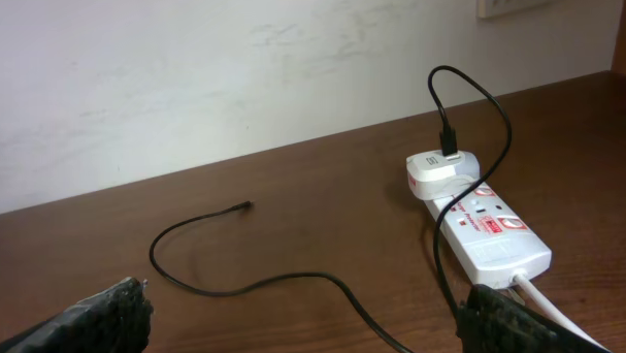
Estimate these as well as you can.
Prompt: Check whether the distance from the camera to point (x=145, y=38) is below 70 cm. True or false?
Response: true

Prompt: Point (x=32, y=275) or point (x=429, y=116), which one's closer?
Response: point (x=32, y=275)

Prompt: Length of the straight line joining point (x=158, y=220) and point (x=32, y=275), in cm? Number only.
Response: 17.5

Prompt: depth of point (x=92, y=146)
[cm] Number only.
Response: 60.6

